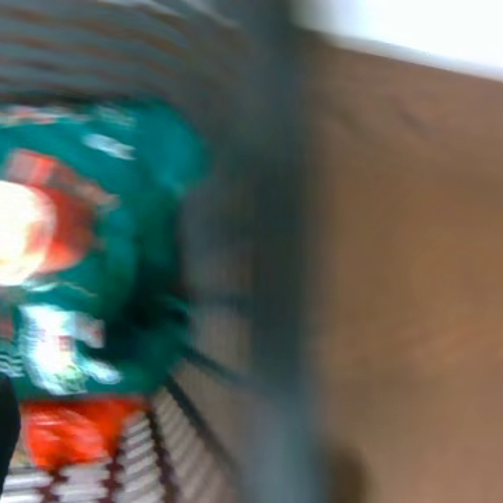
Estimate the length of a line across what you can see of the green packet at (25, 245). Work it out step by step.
Physical size ≈ 16.6 cm
Edge pixels: (23, 397), (27, 105)
Size in pixels = √((27 − 23)² + (397 − 105)²) = 292 px
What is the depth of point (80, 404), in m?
0.255
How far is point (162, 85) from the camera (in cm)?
29.9
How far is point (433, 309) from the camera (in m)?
0.485
